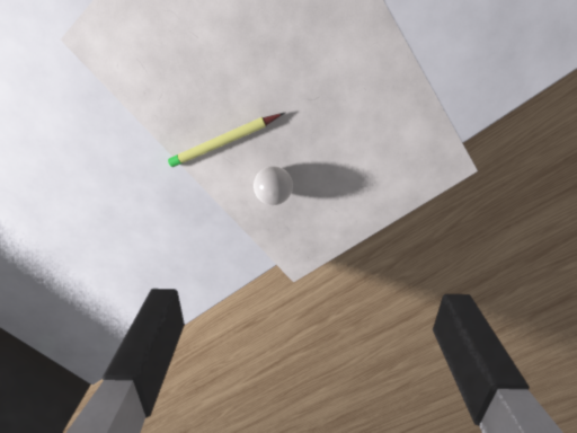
Input: Which one's nearer, the surface at (371, 46) or the surface at (239, 273)?
A: the surface at (239, 273)
B: the surface at (371, 46)
Output: B
Input: How far back from the lens is the surface at (463, 72)?
A: 66.1 cm
B: 33.1 cm
Output: B
Input: I'd like to know the distance between the marker seen at (222, 140) and the ball seen at (273, 185).
A: 4.6 cm
B: 2.9 cm
C: 7.3 cm
Output: C
Input: Has the ball seen at (273, 185) got more than 22 cm of space between it and the camera?
A: Yes
B: No
Output: A
Input: Give me the depth of the marker seen at (222, 140).
A: 15.5 cm
B: 35.6 cm
C: 23.5 cm
Output: B
Input: How far does the surface at (135, 25) lie from the point of view of this shot?
A: 52.7 cm
B: 31.7 cm
C: 11.5 cm
D: 19.1 cm
Output: B
